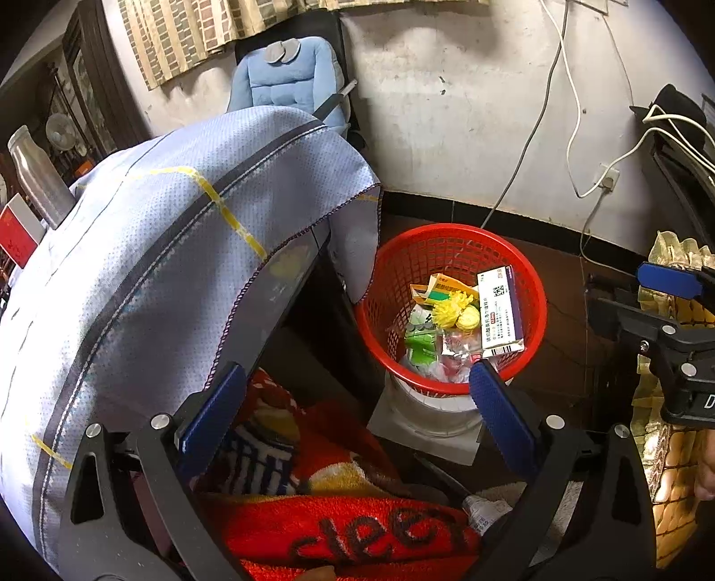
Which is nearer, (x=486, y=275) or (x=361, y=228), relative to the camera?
(x=361, y=228)

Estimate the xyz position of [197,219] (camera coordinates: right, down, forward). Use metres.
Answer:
(-0.077, -0.032, 0.114)

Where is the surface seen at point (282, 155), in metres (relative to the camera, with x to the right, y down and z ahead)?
(-0.046, -0.080, 0.150)

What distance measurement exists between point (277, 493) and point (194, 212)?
246 millimetres

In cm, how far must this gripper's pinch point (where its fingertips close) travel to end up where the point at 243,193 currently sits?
10.4

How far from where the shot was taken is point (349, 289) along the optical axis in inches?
10.72

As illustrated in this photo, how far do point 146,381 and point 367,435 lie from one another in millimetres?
374

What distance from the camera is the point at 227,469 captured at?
0.221 meters

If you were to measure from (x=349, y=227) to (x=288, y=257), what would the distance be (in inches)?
2.34

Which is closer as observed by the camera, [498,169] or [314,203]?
[314,203]

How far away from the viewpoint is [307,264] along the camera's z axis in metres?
0.213

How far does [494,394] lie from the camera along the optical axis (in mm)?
81

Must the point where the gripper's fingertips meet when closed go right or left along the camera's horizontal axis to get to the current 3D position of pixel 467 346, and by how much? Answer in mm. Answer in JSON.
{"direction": "right", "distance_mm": 124}

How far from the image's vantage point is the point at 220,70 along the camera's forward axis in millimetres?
781

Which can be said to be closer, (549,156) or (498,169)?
(549,156)

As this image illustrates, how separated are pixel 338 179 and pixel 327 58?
0.706 meters

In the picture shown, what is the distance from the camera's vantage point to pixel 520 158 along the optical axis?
0.723 metres

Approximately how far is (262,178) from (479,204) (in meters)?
1.009

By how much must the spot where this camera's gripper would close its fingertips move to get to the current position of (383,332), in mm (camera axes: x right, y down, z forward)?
(32, 25, 223)

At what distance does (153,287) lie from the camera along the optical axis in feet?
0.320

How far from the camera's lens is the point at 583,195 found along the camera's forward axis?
0.683m

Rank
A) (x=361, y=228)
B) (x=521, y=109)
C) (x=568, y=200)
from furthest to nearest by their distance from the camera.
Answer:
(x=568, y=200) → (x=521, y=109) → (x=361, y=228)

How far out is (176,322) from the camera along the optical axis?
0.105 m

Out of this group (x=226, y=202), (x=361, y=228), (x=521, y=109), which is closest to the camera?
(x=226, y=202)

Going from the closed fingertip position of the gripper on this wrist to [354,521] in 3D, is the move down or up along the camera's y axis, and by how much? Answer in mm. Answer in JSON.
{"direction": "down", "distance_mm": 137}

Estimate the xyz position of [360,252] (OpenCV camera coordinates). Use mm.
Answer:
(2, -30, 245)

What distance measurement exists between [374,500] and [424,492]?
0.129 metres
